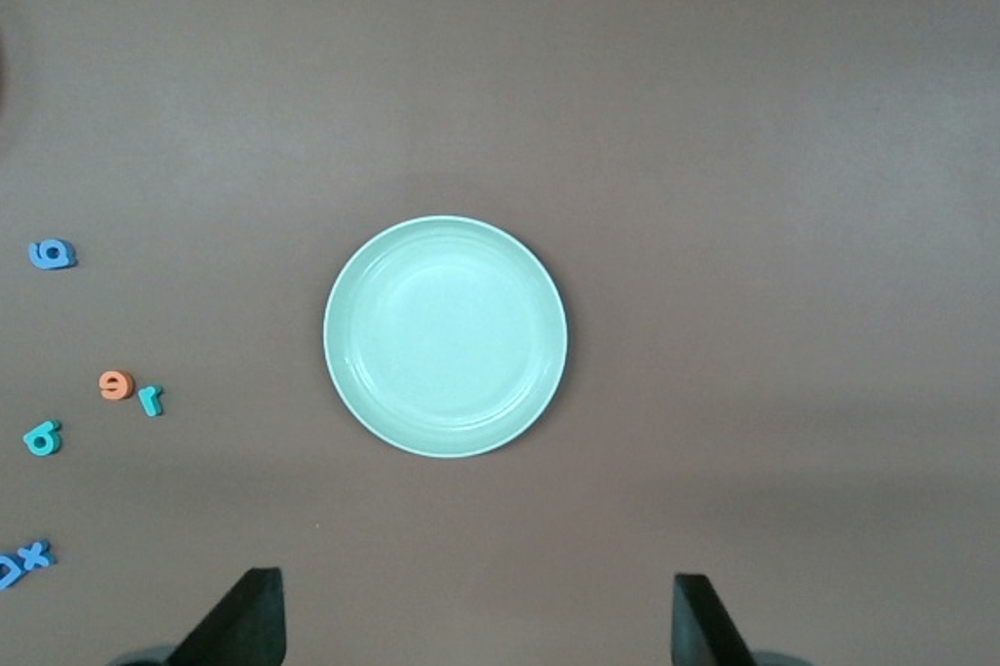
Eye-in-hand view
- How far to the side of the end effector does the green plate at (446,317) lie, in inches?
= left 2.1
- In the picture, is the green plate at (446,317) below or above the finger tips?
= above
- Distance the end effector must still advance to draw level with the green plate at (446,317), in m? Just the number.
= 0.399
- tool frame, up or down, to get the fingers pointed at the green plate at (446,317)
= up
